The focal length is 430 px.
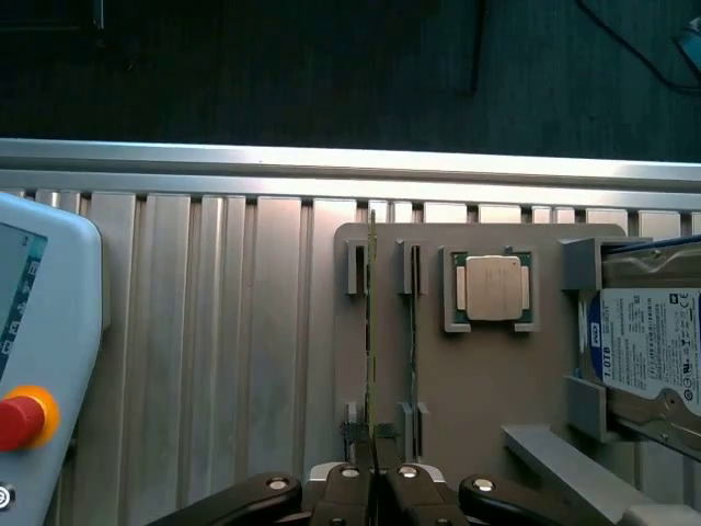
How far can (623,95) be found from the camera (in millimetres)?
1215

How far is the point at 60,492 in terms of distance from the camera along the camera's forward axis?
29.3 centimetres

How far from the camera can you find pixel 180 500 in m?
0.294

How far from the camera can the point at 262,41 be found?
117.6cm

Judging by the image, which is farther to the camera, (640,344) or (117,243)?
(117,243)

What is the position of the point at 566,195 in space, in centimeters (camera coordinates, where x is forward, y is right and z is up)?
(31.5, 16.0, 5.3)

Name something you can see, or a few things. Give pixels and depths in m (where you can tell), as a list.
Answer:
- ram [374,330]
- red stop button [20,419]: 0.239 m
- grey holder tray [481,384]: 0.296 m
- hard drive [645,339]: 0.229 m
- processor chip [491,287]: 0.287 m

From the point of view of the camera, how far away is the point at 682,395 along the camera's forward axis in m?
0.205

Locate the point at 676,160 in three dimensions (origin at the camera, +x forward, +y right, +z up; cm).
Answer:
(120.2, 92.1, 30.3)

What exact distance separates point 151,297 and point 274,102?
981 mm

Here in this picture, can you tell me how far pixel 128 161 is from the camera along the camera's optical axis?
0.311 metres

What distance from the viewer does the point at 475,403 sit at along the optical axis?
29.6 centimetres

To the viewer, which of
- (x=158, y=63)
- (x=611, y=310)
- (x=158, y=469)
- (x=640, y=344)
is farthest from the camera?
(x=158, y=63)

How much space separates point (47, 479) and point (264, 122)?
103.8cm

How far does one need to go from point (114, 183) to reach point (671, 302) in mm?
351

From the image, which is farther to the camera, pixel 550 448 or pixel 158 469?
pixel 158 469

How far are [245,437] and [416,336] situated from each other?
138 mm

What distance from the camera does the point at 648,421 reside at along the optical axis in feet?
0.744
